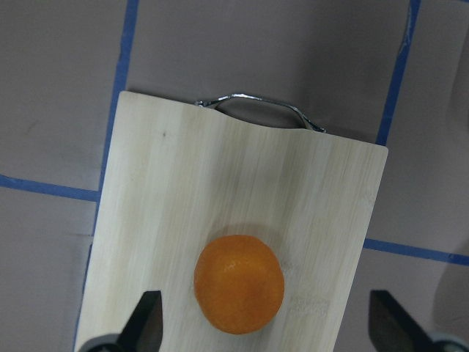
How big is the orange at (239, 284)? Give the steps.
Physical size ≈ 7.4 cm
Edges: (239, 235), (239, 334)
Size in the image = 334 - 235 = 99 px
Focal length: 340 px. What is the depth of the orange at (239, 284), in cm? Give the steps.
Distance = focal length × physical size / size in the image = 340 × 7.4 / 99 = 25.4 cm
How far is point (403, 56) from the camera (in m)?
0.306
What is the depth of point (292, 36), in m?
0.298
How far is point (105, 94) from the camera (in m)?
0.295
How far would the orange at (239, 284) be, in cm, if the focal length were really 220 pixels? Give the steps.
Distance = focal length × physical size / size in the image = 220 × 7.4 / 99 = 16.4 cm
